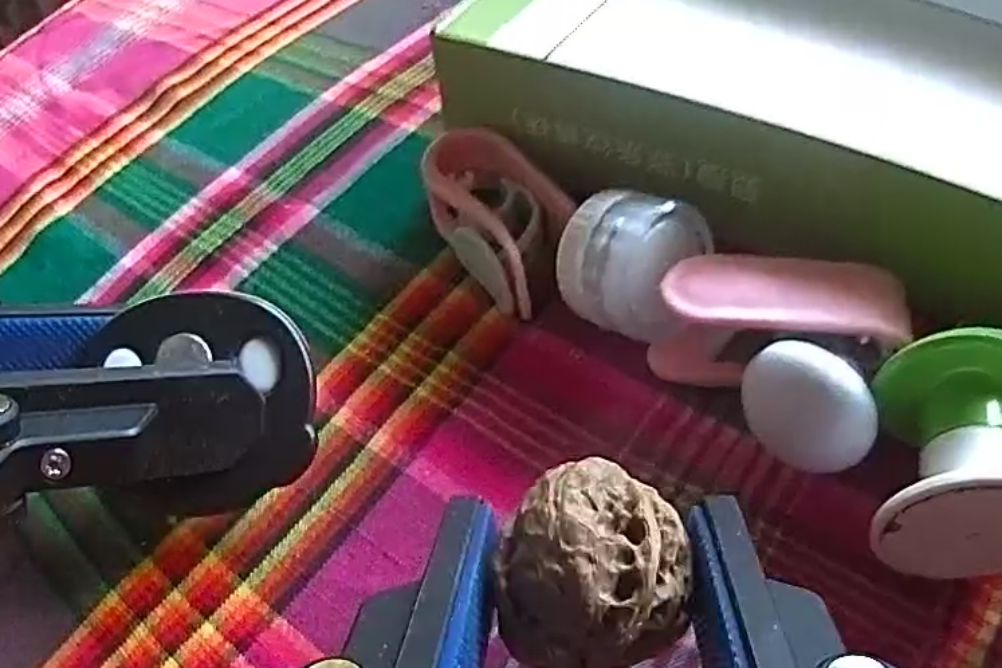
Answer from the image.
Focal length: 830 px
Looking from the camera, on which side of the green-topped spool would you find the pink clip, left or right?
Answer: Left
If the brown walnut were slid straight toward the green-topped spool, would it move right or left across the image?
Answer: Right
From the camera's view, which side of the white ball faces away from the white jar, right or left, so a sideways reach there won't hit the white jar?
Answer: Right
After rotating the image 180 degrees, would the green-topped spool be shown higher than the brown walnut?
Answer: No
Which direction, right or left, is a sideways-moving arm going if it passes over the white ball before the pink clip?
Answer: Left
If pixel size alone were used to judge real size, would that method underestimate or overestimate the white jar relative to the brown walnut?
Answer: Underestimate
